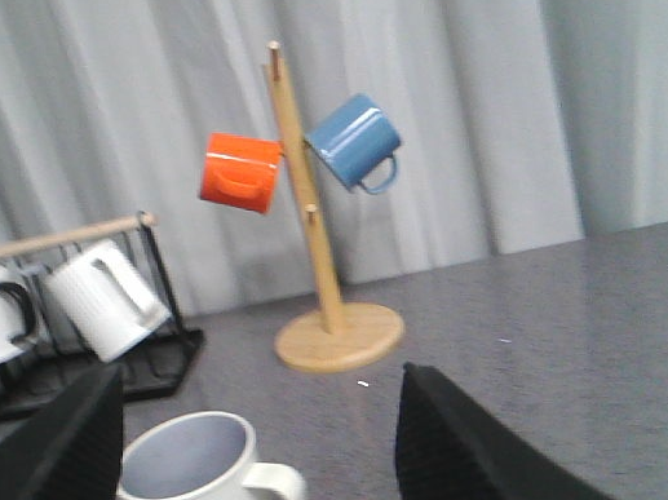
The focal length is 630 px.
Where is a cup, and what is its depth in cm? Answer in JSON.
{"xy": [357, 136], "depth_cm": 58.9}
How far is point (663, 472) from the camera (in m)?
0.394
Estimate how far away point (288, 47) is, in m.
0.736
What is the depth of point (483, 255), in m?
0.796
